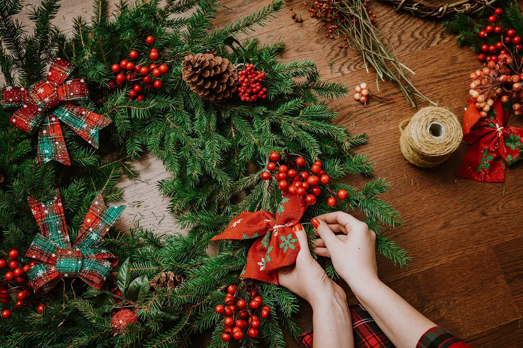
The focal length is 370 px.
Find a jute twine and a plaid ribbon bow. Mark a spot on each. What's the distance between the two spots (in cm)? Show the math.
Jute twine: at (430, 136), depth ≈ 50.0 cm
Plaid ribbon bow: at (62, 249), depth ≈ 49.5 cm
Difference in the image plane ≈ 52.2 cm
Depth difference = 50.0 − 49.5 = 0.5 cm
Straight-line distance = √(difference in the image plane² + depth difference²) = √(52.2² + 0.5²) = 52.2 cm
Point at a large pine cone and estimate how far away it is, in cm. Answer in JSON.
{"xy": [210, 76], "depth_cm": 46.8}
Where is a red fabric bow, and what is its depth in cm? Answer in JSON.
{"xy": [269, 242], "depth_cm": 47.9}
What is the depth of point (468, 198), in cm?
56.8
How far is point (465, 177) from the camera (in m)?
0.57
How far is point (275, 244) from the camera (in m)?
0.47
